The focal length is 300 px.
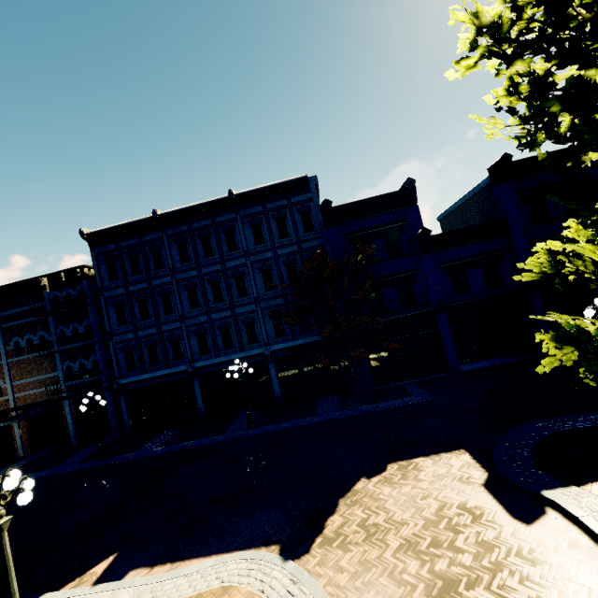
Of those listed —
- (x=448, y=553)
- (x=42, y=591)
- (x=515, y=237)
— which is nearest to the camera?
(x=448, y=553)

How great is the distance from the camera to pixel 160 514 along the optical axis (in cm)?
995

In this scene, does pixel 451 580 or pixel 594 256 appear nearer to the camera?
pixel 594 256

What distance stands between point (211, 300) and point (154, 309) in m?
3.75

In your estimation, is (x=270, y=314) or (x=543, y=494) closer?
(x=543, y=494)

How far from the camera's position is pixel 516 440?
945 cm

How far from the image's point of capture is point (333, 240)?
18.0 metres

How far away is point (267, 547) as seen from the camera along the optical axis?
7.44 metres

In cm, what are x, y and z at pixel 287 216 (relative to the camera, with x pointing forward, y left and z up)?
(1892, 74, 523)

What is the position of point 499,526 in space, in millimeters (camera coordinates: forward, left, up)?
(6500, -4357, -4946)

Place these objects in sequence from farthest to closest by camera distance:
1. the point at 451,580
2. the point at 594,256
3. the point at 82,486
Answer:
the point at 82,486, the point at 451,580, the point at 594,256

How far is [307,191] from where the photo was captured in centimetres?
1867

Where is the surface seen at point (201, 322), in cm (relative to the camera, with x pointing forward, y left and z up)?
(1898, 620, -151)

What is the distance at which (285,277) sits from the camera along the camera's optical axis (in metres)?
18.8

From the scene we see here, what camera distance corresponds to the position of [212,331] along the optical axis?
18906 millimetres

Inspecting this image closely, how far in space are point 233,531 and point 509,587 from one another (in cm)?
647

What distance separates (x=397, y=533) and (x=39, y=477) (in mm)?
18457

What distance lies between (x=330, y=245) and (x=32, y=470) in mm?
21618

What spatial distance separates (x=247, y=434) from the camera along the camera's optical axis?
1491 cm

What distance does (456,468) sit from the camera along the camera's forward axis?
8797 mm

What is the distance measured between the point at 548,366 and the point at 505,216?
14.7 m

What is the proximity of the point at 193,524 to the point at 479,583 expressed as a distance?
7544mm

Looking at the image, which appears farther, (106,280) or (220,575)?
(106,280)
